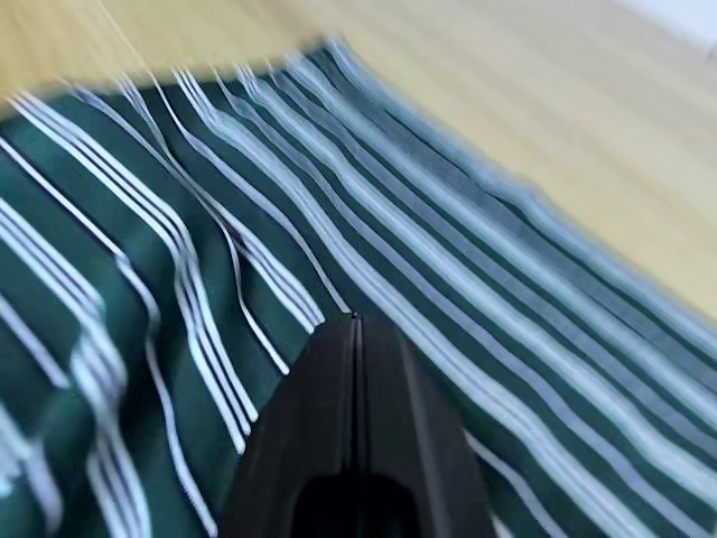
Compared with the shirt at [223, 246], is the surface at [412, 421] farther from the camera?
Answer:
no
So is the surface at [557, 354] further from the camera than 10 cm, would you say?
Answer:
yes
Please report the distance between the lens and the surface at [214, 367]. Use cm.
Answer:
11.5 cm
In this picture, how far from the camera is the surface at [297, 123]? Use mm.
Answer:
197 mm
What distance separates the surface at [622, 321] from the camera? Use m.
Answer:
0.169 m
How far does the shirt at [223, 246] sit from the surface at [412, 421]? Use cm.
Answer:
11.2 cm
